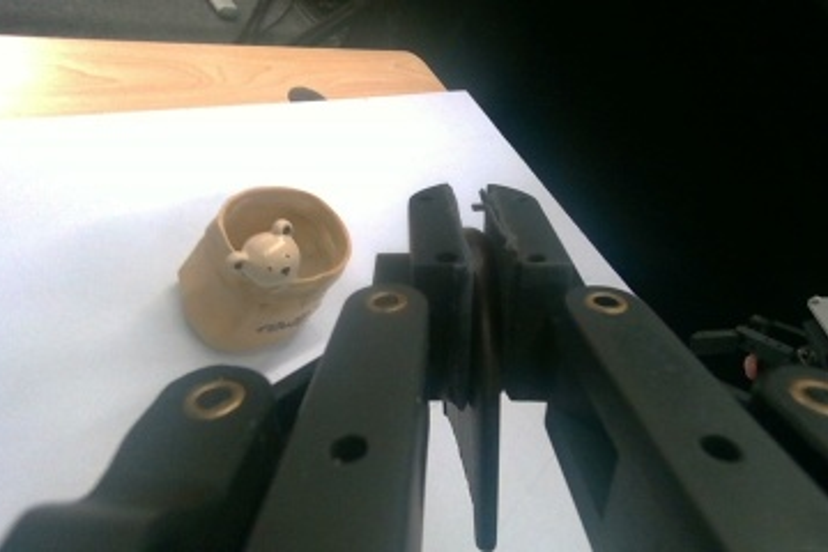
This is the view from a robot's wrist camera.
At its longest, the small tan pot measures roughly 0.105 meters.
The breadth of the small tan pot is about 0.073 meters.
The z-distance from the camera to the small tan pot is 0.271 meters.
